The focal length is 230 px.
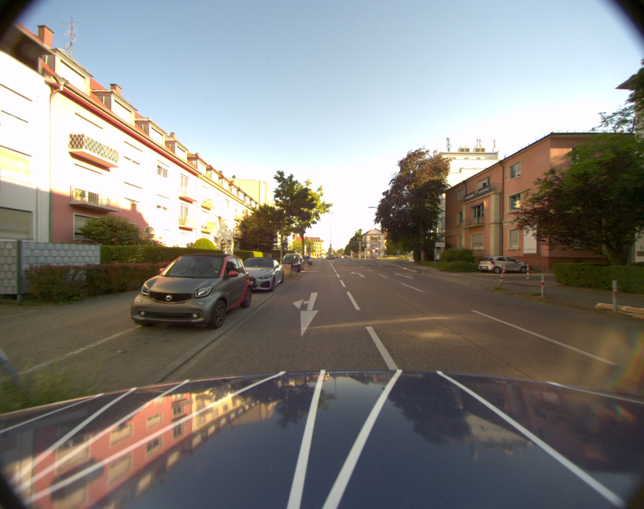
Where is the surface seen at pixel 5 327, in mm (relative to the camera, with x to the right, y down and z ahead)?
(-6756, 1504, 4811)

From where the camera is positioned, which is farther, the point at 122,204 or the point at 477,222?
the point at 477,222

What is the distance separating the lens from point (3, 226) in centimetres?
1031

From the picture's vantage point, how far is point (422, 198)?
29.0m

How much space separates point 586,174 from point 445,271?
12302mm

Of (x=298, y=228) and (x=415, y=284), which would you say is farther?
(x=298, y=228)

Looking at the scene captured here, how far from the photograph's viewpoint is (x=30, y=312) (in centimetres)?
589

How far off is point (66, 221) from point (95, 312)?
11.1 meters

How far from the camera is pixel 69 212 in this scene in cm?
1286

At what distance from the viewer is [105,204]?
1484cm

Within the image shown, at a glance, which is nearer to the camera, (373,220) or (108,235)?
(108,235)

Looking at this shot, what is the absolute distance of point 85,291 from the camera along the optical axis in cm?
695

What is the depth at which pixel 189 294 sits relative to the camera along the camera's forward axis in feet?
14.6

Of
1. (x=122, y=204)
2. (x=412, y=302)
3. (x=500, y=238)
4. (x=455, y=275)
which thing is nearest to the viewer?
(x=412, y=302)

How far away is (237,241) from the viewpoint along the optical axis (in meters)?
37.3

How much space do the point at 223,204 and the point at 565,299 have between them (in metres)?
34.1

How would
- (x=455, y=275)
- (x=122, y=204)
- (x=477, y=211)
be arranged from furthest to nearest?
1. (x=477, y=211)
2. (x=455, y=275)
3. (x=122, y=204)

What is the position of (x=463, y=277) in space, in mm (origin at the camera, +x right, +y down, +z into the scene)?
(10773, 1601, 17353)

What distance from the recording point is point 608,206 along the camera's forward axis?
929 cm

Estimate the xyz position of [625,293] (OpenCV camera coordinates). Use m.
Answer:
(11.18, 1.35, 8.37)

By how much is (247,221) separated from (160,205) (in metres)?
19.4

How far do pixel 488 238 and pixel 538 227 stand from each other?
16.7 metres

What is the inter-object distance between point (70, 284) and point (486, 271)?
24.9 meters
